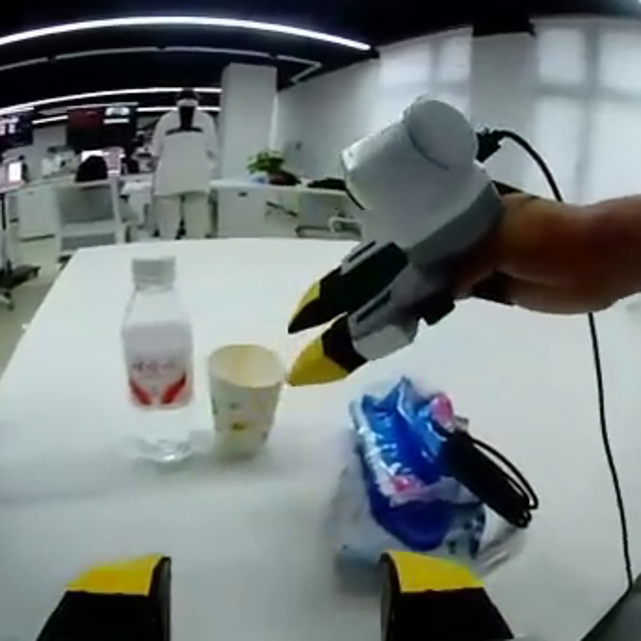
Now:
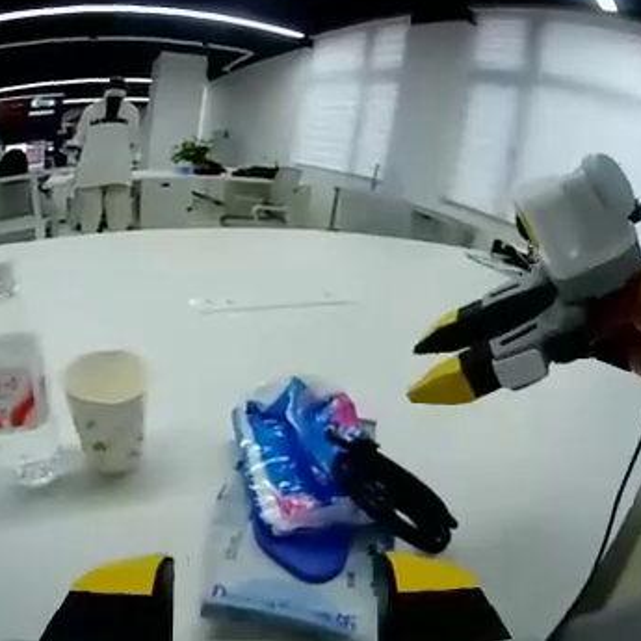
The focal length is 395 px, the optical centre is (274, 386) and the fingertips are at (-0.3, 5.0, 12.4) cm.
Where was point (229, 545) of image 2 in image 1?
[352, 513]
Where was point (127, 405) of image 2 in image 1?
[270, 390]
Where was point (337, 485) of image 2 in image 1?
[443, 468]
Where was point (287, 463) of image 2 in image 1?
[397, 449]
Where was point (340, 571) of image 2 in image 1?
[443, 540]
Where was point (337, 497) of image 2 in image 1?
[444, 476]
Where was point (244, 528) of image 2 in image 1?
[363, 501]
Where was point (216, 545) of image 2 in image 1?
[341, 513]
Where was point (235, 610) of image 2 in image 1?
[362, 563]
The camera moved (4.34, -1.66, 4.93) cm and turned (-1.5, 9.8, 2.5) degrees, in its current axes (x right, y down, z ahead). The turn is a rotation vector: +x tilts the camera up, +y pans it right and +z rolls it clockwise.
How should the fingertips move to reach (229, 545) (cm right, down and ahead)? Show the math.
In image 1: (352, 513)
Lens distortion: too large to triangulate
Estimated depth ≈ 24.6 cm
Right of the camera ≈ -3.0 cm
Down from the camera ≈ 10.6 cm
Offset = (right, down, depth) - fingertips = (-3.0, 10.6, 24.6) - (-0.3, 5.0, 12.4) = (-2.7, 5.6, 12.2) cm
If I closed now, would that point be between the fingertips? no
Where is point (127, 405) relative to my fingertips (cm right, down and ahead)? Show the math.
In image 1: (270, 390)
Lens distortion: too large to triangulate
Estimated depth ≈ 25.6 cm
Right of the camera ≈ -10.1 cm
Down from the camera ≈ 1.4 cm
Offset = (right, down, depth) - fingertips = (-10.1, 1.4, 25.6) - (-0.3, 5.0, 12.4) = (-9.8, -3.6, 13.2) cm
If I closed now, would that point be between the fingertips? no
